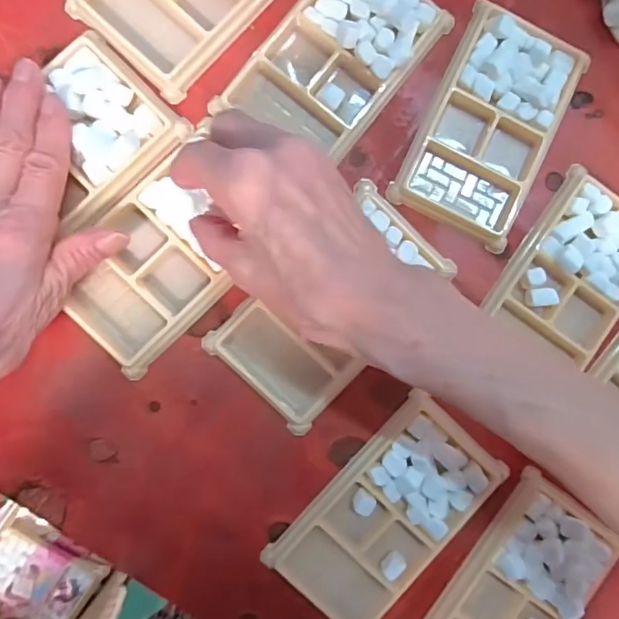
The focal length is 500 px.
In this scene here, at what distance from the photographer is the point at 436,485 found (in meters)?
0.295

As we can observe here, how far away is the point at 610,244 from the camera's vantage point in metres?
0.292

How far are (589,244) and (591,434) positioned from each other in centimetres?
15.1

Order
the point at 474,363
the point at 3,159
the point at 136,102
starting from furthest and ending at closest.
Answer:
the point at 136,102 > the point at 3,159 > the point at 474,363

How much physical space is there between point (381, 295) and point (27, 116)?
0.211 metres

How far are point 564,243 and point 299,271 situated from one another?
0.184 meters

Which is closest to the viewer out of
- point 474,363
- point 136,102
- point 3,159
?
point 474,363

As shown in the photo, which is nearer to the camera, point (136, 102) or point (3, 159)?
point (3, 159)

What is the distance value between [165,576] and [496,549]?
0.196 meters

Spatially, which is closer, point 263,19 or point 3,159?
point 3,159

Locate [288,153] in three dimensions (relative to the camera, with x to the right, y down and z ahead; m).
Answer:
(-0.007, -0.062, 0.201)

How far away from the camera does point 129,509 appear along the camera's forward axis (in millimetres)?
309

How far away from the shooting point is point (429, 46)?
294mm

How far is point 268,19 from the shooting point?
303 millimetres

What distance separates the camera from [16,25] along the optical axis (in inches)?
12.11

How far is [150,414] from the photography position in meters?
0.310

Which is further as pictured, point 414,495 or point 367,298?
point 414,495

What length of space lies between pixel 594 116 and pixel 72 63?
0.314m

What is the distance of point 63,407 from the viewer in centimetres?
31.3

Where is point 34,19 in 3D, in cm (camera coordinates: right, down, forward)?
(-15.5, -16.8, 30.7)

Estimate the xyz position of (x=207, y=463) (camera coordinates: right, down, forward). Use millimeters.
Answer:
(-57, 89, 309)

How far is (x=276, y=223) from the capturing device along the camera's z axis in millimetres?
197

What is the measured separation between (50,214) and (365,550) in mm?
252
